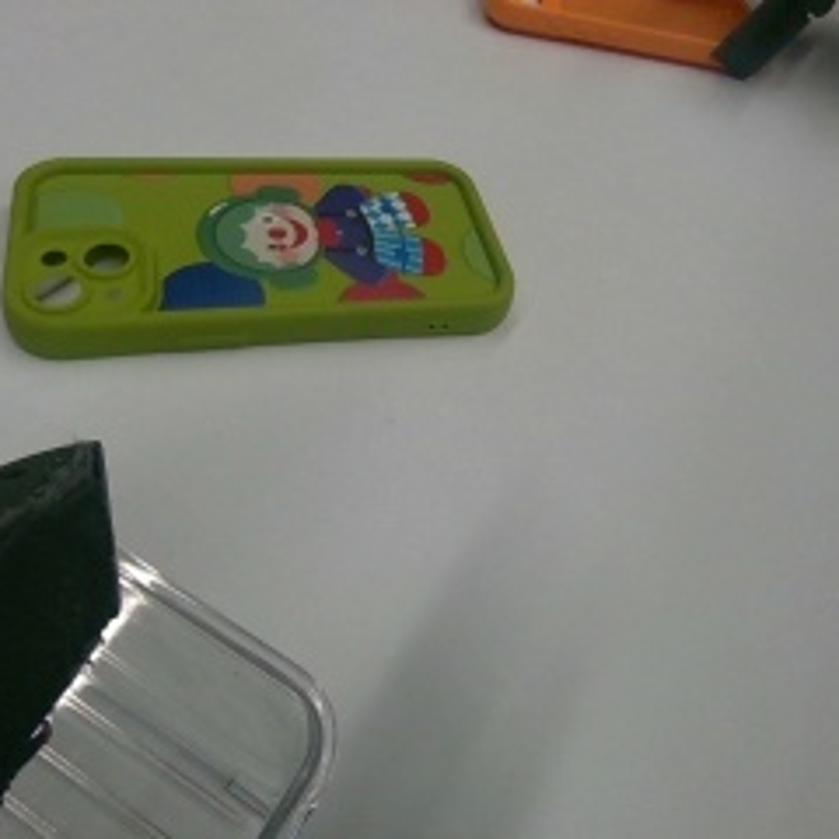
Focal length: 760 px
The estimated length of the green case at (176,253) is 147 millimetres.
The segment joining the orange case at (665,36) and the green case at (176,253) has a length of 287 millimetres.
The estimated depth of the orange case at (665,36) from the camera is 377 millimetres.
